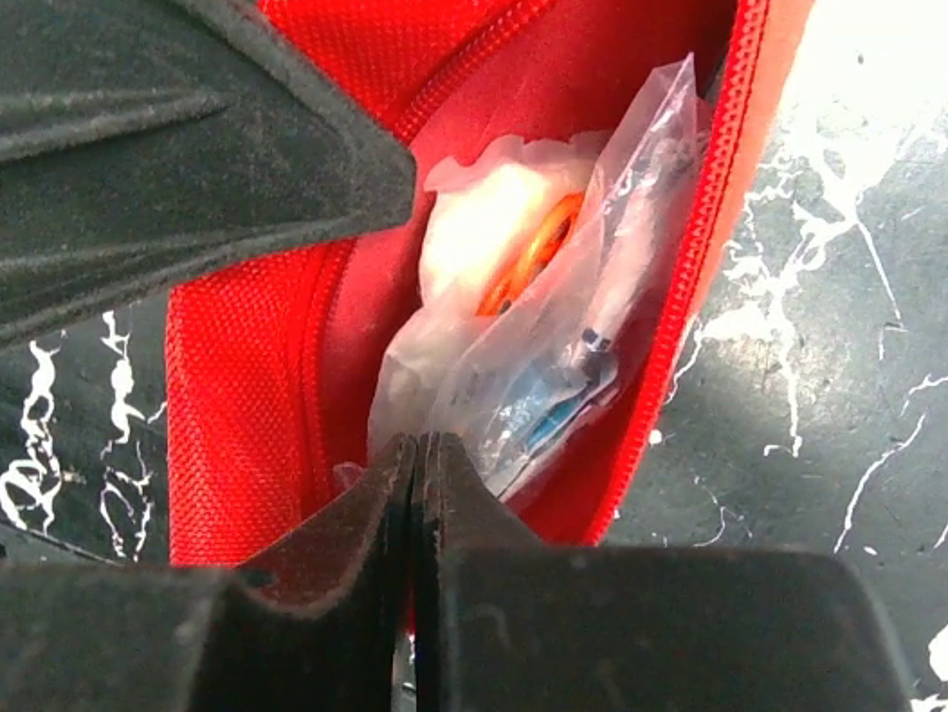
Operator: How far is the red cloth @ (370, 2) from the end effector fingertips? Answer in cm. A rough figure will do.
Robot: 9
